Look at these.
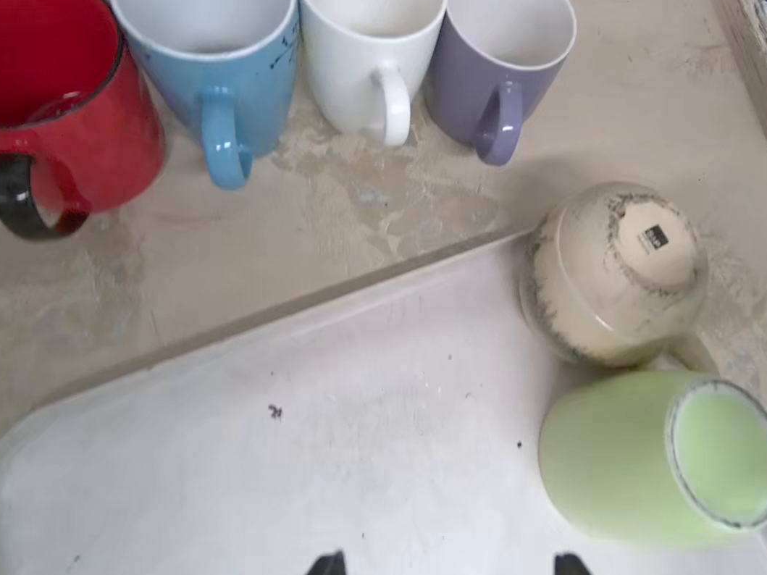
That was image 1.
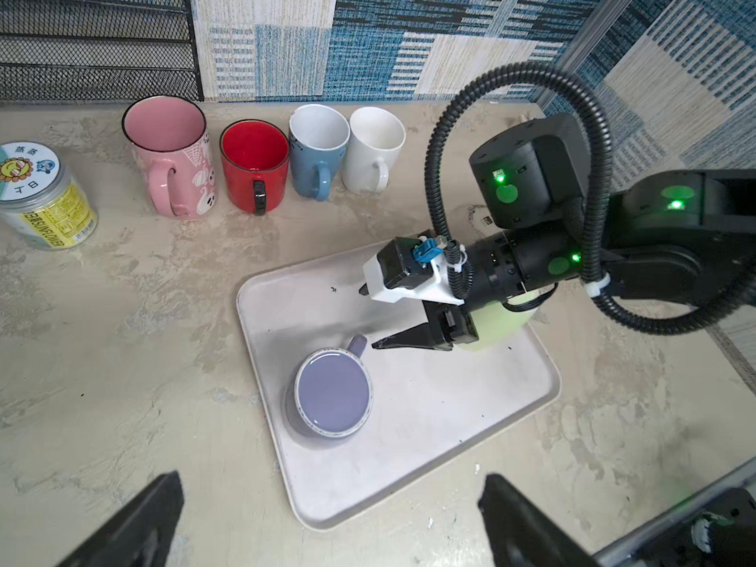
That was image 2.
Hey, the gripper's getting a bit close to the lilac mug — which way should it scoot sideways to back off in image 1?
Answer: Left
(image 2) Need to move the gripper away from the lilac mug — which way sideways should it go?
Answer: Right
